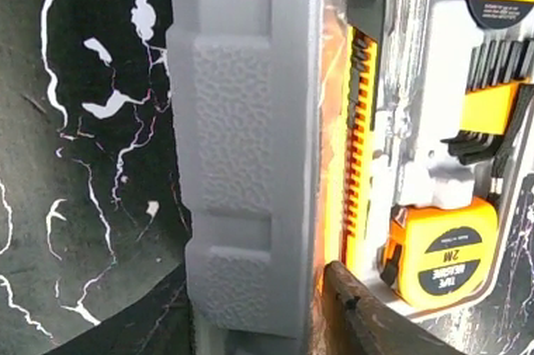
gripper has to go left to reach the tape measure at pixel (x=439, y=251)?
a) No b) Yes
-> a)
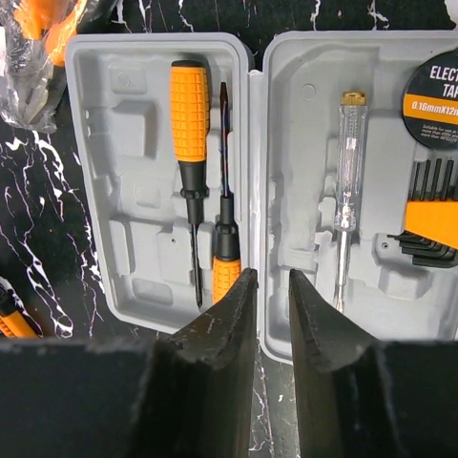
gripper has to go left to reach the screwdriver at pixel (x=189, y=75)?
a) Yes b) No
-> a)
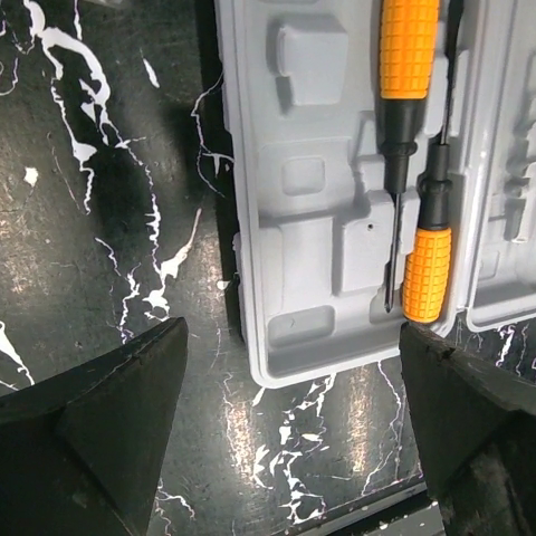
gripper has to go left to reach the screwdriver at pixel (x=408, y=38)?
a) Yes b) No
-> b)
